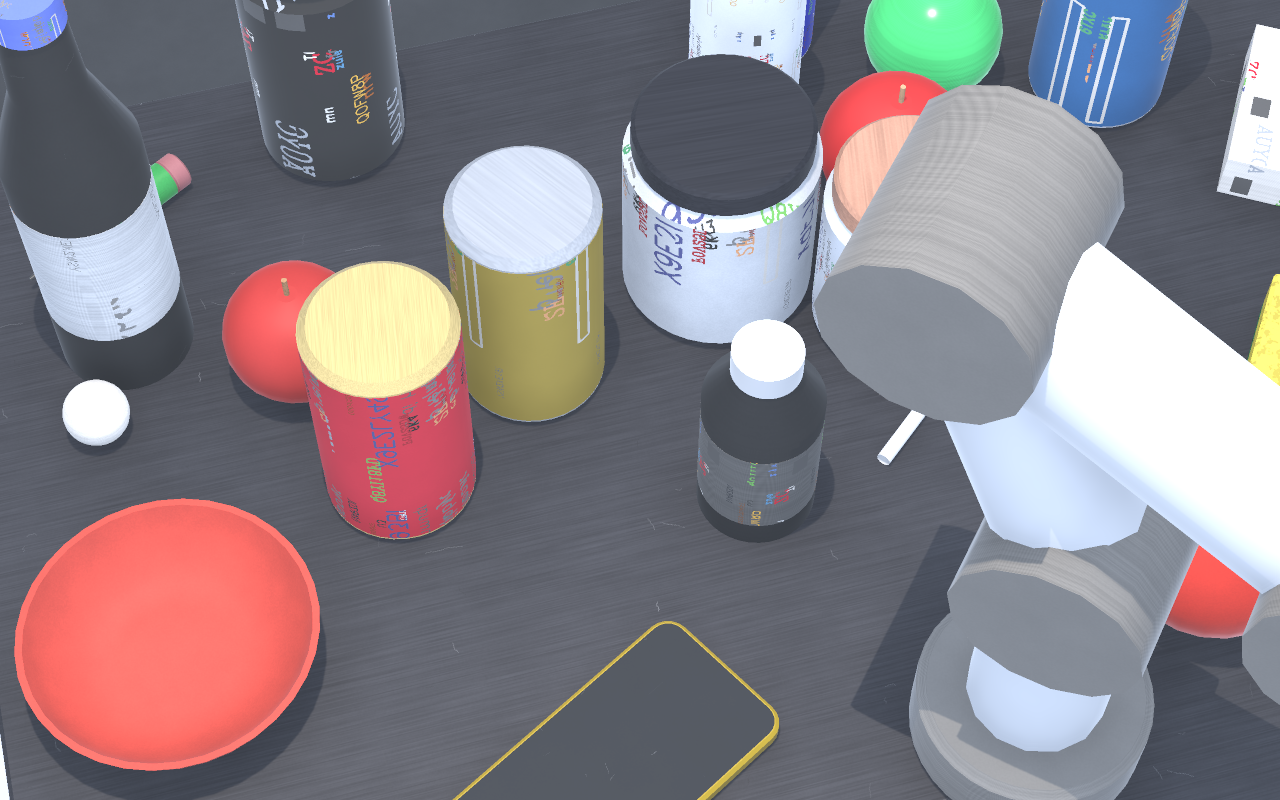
point-to-point distance the ball @ [96, 412]–the bowl @ [167, 634] ... 11 cm
the bottle @ [760, 435] distance from viewpoint ... 95 cm
straight-line distance the can @ [528, 280] to the bottle @ [760, 435] ... 11 cm
the bowl @ [167, 634] depth from viewpoint ... 99 cm
dist pixel [666, 714] to pixel [1046, 85] ... 38 cm
